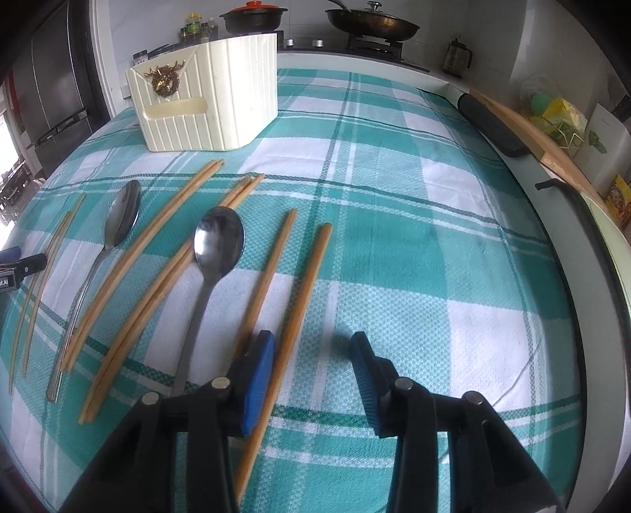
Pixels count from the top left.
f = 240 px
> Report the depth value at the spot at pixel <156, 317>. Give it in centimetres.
13 centimetres
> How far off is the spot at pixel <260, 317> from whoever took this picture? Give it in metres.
0.13 metres
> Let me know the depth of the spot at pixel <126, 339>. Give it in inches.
4 inches
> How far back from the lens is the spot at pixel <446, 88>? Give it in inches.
16 inches
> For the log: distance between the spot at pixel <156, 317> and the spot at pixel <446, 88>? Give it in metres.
0.73 metres
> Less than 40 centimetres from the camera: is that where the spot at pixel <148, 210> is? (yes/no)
Yes
